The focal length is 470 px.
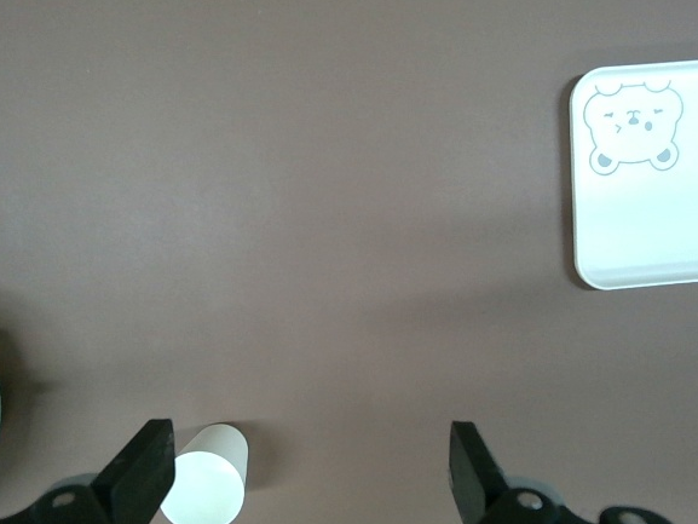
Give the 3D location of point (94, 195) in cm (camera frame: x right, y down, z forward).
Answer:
(-25.3, -6.6, 46.2)

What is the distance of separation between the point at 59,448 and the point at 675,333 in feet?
2.184

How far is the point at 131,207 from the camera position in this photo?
1.524 ft

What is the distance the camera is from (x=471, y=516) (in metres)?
0.122

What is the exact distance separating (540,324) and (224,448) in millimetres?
340

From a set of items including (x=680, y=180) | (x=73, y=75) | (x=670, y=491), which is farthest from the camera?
(x=670, y=491)

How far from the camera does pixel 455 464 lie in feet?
0.455

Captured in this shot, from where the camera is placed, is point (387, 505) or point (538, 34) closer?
point (538, 34)

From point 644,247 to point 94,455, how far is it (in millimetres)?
616

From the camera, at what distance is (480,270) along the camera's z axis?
487 millimetres

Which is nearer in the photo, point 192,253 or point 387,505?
point 192,253

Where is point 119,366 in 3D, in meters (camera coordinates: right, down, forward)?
(-0.238, 0.108, 0.477)

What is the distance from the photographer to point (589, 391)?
1.652 ft

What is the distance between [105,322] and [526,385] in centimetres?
44.5

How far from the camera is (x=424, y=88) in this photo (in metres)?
0.469

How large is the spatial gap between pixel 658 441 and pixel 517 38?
45.5cm

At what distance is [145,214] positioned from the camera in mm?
466

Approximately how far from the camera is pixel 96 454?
0.484 m

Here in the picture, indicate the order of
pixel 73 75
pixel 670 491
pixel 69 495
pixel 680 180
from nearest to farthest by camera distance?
pixel 69 495, pixel 73 75, pixel 680 180, pixel 670 491

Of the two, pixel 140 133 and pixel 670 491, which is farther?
pixel 670 491

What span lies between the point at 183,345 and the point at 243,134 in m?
0.223

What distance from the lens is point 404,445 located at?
1.637 ft

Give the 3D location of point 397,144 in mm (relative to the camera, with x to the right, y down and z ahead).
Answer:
(48, -117, 472)
